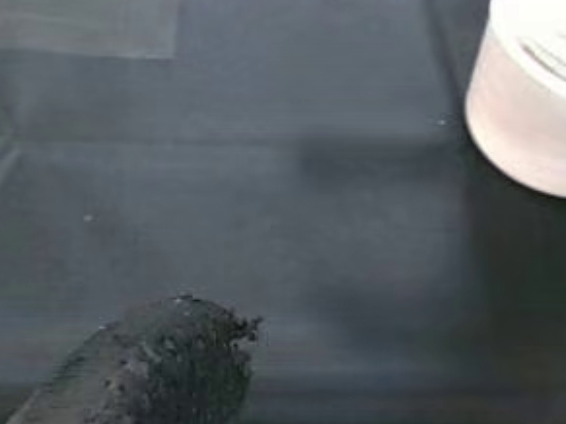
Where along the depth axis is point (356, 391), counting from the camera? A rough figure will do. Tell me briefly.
Approximately 7 inches.
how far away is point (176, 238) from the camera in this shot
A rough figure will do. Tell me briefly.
About 7 inches from the camera.
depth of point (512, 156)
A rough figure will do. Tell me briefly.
Roughly 8 inches.
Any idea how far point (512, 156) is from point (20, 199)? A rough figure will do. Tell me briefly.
The distance is about 5 inches.
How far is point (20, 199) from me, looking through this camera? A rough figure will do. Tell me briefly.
Maybe 8 inches.
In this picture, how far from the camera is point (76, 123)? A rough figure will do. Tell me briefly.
That's 8 inches.
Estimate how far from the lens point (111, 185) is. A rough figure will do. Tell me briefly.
8 inches, roughly.
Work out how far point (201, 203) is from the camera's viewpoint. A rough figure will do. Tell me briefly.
I'd estimate 8 inches.
